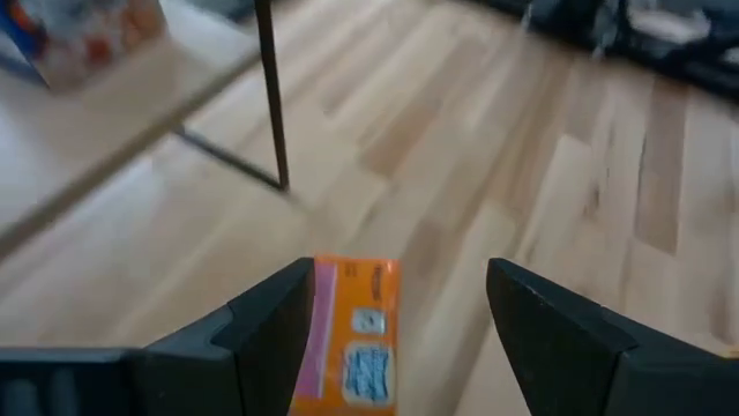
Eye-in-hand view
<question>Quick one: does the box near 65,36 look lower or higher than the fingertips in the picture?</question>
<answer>higher</answer>
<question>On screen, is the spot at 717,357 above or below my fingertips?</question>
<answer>below</answer>
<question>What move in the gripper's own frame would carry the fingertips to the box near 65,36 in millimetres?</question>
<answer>146 mm left, 72 mm up and 83 mm forward</answer>
